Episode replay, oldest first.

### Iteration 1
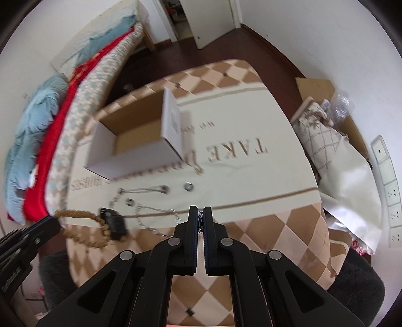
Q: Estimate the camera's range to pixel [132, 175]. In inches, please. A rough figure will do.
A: 11 inches
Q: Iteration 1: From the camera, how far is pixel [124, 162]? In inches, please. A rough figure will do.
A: 9 inches

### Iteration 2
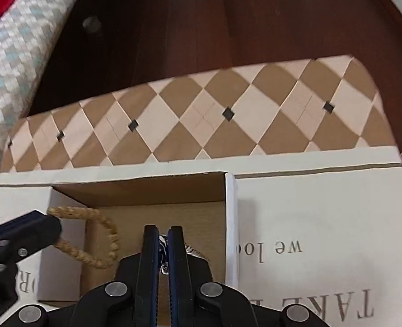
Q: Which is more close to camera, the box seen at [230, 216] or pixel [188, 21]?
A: The box seen at [230, 216]
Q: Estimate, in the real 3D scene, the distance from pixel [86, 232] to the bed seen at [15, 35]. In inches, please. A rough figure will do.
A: 23 inches
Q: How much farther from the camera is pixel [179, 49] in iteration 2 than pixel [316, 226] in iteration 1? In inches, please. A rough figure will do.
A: 33 inches

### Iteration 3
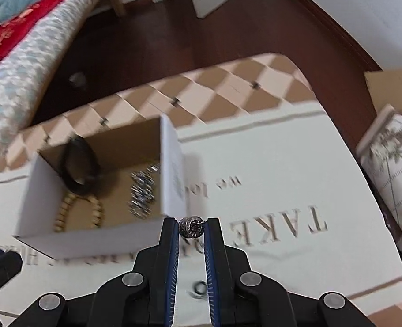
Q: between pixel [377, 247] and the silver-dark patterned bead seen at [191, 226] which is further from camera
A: Pixel [377, 247]
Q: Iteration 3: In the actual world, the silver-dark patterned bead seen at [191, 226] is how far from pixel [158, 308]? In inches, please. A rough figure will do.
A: 2 inches
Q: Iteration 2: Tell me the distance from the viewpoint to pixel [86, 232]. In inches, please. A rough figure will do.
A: 12 inches
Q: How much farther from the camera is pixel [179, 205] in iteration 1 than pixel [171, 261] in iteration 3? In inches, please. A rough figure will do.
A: 6 inches
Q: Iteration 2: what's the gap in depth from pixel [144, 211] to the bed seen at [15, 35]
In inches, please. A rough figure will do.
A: 9 inches
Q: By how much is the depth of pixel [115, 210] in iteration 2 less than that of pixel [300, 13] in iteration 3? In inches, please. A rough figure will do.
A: 41 inches
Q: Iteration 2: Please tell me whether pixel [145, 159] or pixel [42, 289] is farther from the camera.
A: Pixel [145, 159]
